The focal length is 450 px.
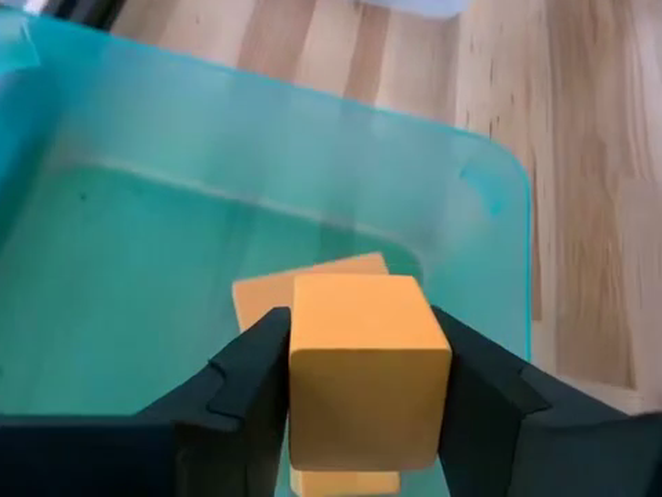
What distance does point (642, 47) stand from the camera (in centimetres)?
29.9

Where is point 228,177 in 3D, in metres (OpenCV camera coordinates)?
(-0.045, -0.031, 0.192)

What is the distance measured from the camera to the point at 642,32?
30.6cm

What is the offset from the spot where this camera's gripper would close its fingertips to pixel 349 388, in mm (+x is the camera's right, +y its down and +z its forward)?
(-3, 6, -27)

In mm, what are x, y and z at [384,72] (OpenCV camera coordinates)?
(29, -96, 245)

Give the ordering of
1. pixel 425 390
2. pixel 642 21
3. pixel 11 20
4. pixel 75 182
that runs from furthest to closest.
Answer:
1. pixel 642 21
2. pixel 75 182
3. pixel 11 20
4. pixel 425 390

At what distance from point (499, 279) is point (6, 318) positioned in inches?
6.79

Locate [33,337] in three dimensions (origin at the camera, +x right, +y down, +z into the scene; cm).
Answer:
(-10.7, 3.2, 15.5)

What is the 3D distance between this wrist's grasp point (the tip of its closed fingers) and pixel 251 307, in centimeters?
6.4

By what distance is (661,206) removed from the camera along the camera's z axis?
0.244 m

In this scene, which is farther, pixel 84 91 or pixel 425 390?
pixel 84 91

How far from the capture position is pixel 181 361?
0.164 meters

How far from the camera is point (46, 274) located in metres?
0.164

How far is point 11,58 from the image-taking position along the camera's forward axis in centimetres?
14.3

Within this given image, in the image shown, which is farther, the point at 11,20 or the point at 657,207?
the point at 657,207

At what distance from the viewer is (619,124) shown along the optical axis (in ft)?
0.867

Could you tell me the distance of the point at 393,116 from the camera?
147mm

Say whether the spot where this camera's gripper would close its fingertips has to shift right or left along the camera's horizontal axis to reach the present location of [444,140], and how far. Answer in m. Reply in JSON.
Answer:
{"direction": "right", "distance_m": 0.032}

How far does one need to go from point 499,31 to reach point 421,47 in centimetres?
5.9

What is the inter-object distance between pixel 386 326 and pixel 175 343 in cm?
10.7

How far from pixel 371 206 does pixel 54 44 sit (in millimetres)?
130

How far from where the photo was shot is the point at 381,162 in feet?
0.556

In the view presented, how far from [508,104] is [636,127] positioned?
0.081m

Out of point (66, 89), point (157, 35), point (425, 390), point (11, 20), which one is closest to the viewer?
point (425, 390)

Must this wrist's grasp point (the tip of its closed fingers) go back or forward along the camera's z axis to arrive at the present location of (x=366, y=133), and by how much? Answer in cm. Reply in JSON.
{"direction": "forward", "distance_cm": 4.7}

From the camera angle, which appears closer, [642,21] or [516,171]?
[516,171]
